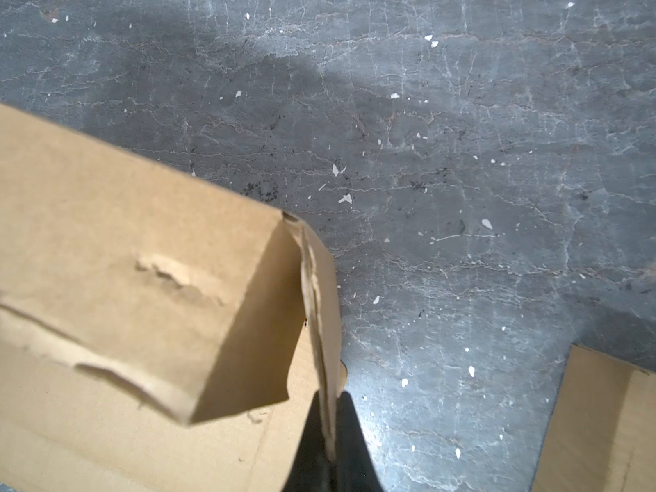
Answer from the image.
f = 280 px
> i need the depth for the surface at <70, 392>
Roughly is fine. Spell it out.
Twenty-four centimetres.
> Could you estimate how far the surface at <351, 359> is from the camera? Roughly is fine. Spell it out.
Twenty-two centimetres.
> I'm trying to figure out if the surface at <103, 110> or the surface at <369, 444> is closer to the camera. Which?
The surface at <369, 444>.
> How far away from the viewer does the surface at <602, 473> sit? Roughly is fine. Spell it out.
Fifteen centimetres.
> How far away from the viewer does the surface at <359, 399> sit? Roughly is fine. Spell it out.
Twenty-one centimetres.
> Give me the range from the camera to the surface at <468, 117>. Roughly is fine. Spell it out.
Twenty-two centimetres.
